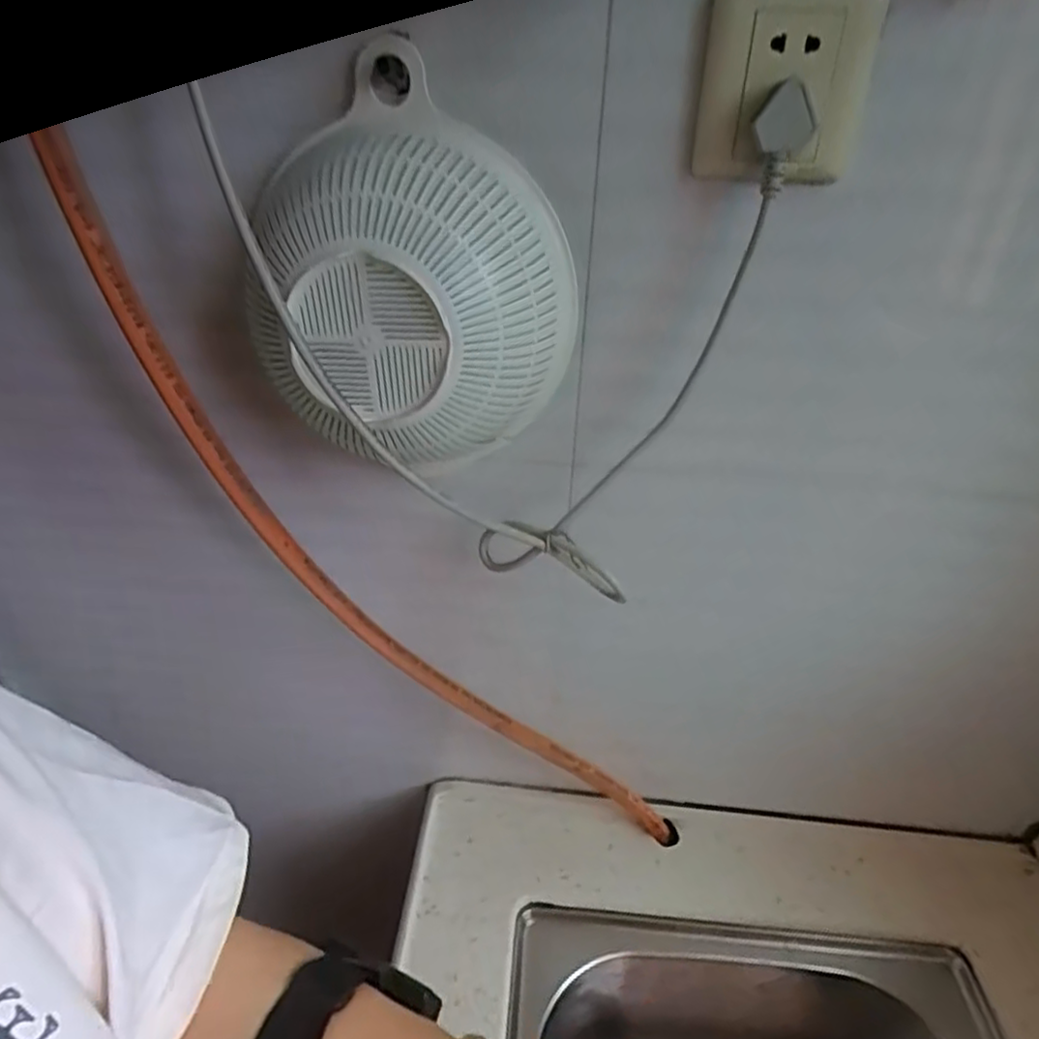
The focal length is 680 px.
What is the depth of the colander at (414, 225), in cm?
38.8
